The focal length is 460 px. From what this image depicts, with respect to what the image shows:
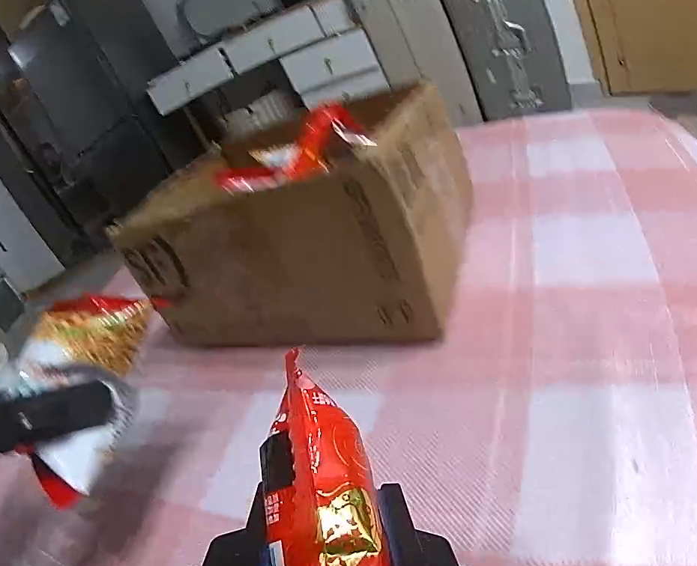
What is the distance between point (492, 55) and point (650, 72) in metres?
1.06

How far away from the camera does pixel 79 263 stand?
3.18m

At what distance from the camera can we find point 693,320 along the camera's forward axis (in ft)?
0.66

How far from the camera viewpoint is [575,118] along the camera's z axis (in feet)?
1.58

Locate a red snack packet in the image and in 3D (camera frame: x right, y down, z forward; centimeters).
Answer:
(328, 513), at (-0.4, 4.5, 8.2)

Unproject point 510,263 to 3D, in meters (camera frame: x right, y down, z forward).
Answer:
(0.108, -0.016, 0.297)

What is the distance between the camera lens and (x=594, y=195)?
332mm

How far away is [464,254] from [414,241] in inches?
4.33

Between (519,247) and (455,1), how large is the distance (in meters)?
1.76

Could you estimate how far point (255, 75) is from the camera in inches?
83.34

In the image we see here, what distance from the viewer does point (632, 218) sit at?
0.953 feet

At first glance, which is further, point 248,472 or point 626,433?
point 248,472

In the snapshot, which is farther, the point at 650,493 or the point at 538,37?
the point at 538,37

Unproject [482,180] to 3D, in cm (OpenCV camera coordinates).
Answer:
(12.5, -10.2, 41.9)

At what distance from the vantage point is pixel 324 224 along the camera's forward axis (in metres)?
0.23

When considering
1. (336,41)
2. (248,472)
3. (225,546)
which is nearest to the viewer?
(225,546)

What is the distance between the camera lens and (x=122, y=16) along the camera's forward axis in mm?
2090

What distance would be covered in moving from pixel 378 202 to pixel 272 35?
6.629ft
